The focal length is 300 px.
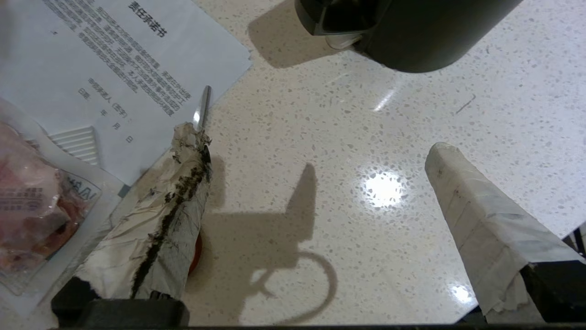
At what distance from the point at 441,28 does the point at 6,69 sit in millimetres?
407

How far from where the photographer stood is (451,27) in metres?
0.210

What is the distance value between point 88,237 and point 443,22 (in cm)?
35.3

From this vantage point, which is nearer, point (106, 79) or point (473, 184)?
point (473, 184)

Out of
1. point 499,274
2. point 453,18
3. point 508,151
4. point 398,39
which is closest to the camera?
point 499,274

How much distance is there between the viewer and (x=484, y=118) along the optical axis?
0.929 ft

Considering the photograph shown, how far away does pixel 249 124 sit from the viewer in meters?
0.289

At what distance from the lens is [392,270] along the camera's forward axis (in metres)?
0.278

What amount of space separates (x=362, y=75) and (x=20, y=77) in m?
0.343

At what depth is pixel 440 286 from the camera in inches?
10.87

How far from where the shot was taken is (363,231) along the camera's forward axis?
281 millimetres

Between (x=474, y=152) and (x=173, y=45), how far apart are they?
0.312m

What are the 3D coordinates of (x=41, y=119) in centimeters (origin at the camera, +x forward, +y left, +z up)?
(29.4, 25.3, 5.2)

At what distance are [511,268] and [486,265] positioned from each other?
1.0cm

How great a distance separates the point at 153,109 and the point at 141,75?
3.6 centimetres

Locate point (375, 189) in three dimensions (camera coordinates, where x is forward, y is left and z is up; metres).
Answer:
(0.283, -0.078, -0.018)

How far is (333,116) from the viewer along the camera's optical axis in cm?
28.7

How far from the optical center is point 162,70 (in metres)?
0.292

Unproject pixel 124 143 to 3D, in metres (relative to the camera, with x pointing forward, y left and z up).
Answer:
(0.291, 0.167, 0.027)

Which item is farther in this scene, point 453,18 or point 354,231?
point 354,231

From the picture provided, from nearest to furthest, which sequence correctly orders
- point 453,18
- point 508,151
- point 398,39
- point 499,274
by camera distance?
1. point 499,274
2. point 453,18
3. point 398,39
4. point 508,151

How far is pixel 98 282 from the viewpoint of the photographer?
73 mm

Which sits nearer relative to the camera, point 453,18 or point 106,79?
point 453,18
